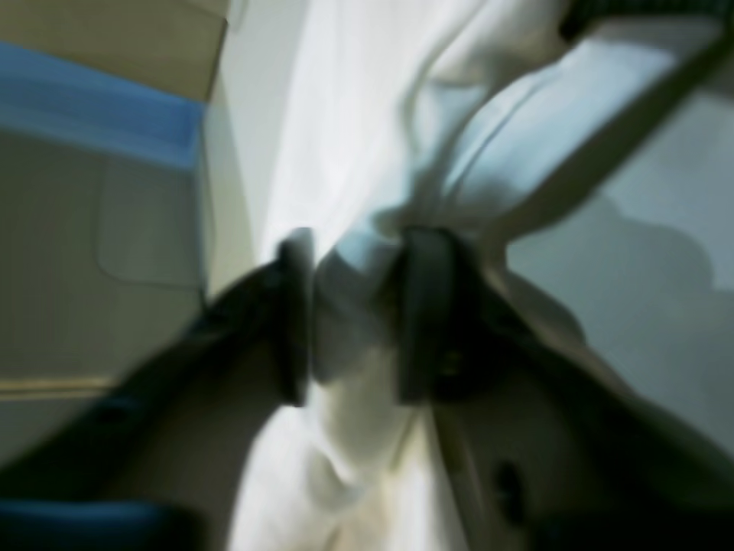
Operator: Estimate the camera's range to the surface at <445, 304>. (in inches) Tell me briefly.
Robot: Its depth is about 3.5 inches.
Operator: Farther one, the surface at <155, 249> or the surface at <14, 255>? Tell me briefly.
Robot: I'd go with the surface at <155, 249>.
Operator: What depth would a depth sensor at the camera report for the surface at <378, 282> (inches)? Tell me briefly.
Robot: Looks like 4.0 inches.
